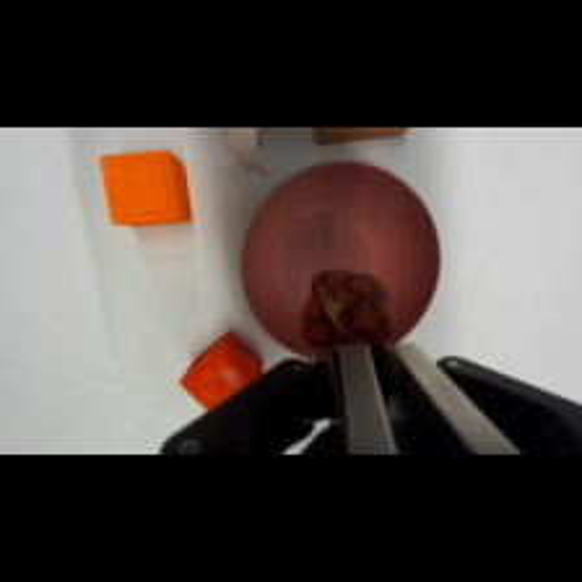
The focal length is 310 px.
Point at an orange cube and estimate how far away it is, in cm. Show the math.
Position in the image: (149, 188)
Endpoints: (143, 155), (150, 225)
Apparent span = sqrt((150 - 143)**2 + (225 - 155)**2) = 70 px
Real span ~ 5.6 cm
Depth = focal length * real span / apparent span = 310 * 5.6 / 70 = 24.8 cm
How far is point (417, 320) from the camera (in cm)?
28.4
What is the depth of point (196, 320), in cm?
33.1
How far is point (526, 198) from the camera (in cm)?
33.7
